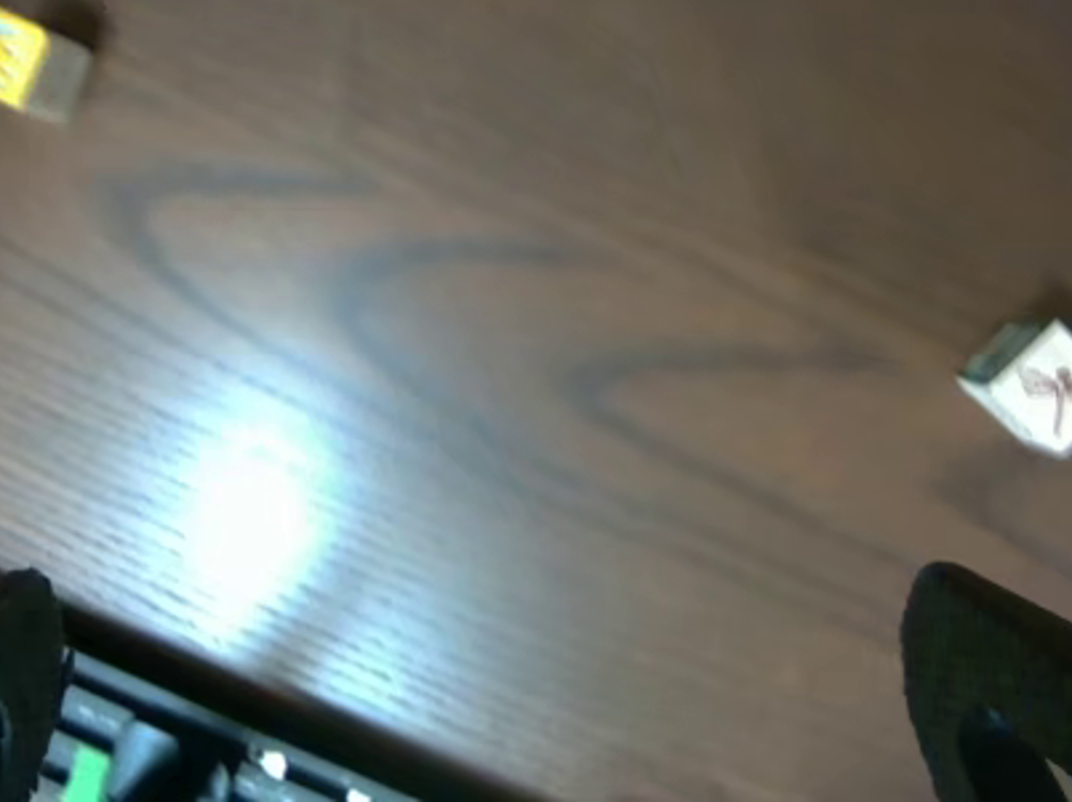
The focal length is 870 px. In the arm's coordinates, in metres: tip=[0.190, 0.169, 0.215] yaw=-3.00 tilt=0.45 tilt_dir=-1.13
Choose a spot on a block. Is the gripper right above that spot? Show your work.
Block: at (1038, 377)
Where the gripper would land: (558, 414)
Error right in the picture ≈ 0.152 m
Error up in the picture ≈ 0.019 m
Picture right, in the arm's axes = (cos(yaw), sin(yaw)) = (cos(-3.00), sin(-3.00)) = (-0.990, -0.141)
Picture up, in the arm's axes = (-sin(yaw), cos(yaw)) = (0.141, -0.990)
Move = error right · picture right + error up · picture up = 0.152 · (-0.990, -0.141) + 0.019 · (0.141, -0.990) = (-0.148, -0.040) m
New position = tip + move = (0.190, 0.169) + (-0.148, -0.040) = (0.042, 0.129) m
Distance to move = √((-0.148)² + (-0.040)²) = 0.153 m
Lined up (within 0.02 m)? 0.153 ≥ 0.02, so no
